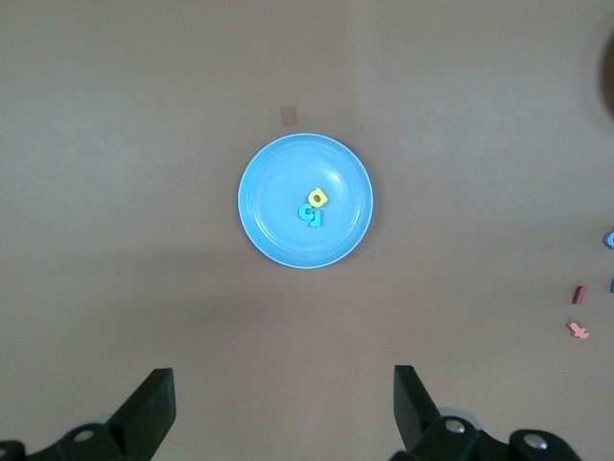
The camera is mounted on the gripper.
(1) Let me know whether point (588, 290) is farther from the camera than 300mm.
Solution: Yes
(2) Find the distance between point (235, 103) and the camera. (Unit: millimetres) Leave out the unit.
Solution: 553
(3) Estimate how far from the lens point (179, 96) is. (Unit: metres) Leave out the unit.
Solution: 0.555
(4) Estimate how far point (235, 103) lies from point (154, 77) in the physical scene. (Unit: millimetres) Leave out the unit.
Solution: 128
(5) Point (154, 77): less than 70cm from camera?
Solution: Yes
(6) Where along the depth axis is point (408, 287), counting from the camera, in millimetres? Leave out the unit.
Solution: 579
